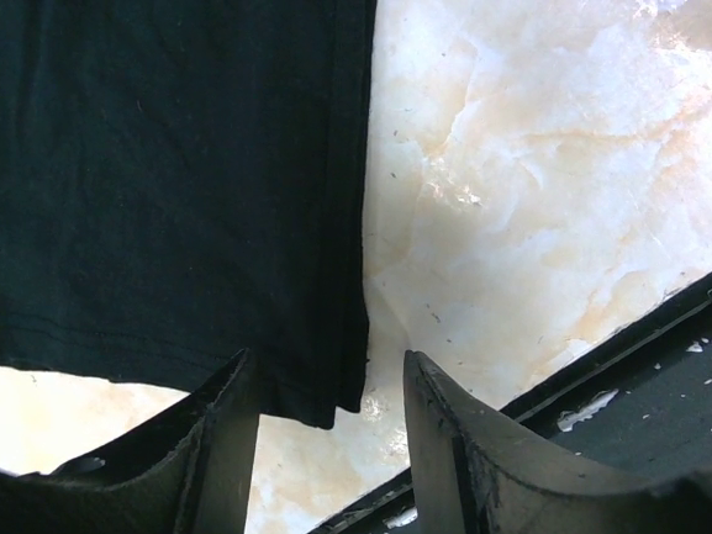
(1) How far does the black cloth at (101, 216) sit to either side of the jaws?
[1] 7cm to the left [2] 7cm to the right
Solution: [1]
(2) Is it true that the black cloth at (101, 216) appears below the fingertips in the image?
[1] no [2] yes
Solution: [1]
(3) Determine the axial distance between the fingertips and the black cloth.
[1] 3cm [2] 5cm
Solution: [2]
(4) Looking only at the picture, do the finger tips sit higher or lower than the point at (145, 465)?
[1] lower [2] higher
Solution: [2]
